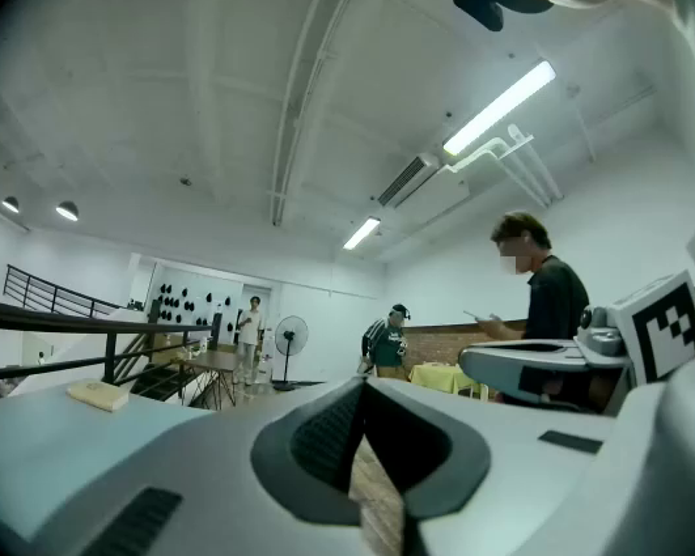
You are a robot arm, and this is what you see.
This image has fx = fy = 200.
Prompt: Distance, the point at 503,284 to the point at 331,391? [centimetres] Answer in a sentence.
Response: Between the point at 503,284 and the point at 331,391, the distance is 288.4 cm.

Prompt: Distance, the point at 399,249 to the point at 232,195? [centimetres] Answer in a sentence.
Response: Between the point at 399,249 and the point at 232,195, the distance is 373.4 cm.

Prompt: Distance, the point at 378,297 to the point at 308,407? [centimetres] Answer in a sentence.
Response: Between the point at 378,297 and the point at 308,407, the distance is 483.1 cm.

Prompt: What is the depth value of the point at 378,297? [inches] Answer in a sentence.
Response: Seen from the camera, the point at 378,297 lies at a depth of 189.7 in.

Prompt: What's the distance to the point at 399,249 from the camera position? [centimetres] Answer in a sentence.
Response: From the viewpoint of this photo, the point at 399,249 is 421.8 cm away.

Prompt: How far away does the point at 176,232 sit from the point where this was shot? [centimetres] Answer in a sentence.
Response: The depth of the point at 176,232 is 333.2 cm.

